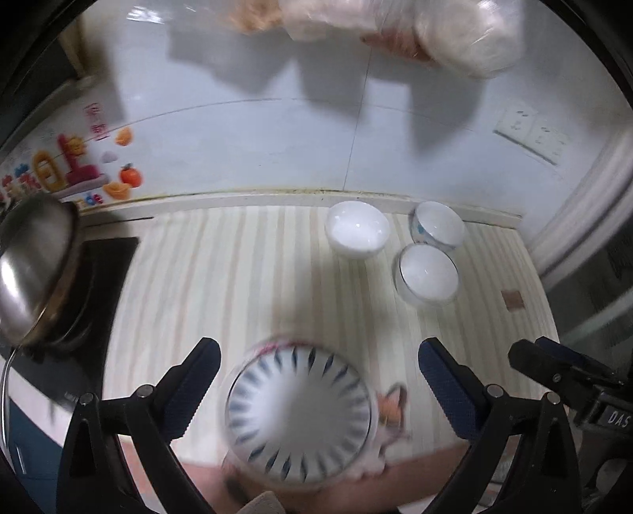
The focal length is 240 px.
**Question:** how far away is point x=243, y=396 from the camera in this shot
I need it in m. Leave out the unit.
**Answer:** 0.274

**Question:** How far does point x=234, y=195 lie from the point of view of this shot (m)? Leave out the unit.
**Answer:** 0.453

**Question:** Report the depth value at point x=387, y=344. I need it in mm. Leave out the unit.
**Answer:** 364

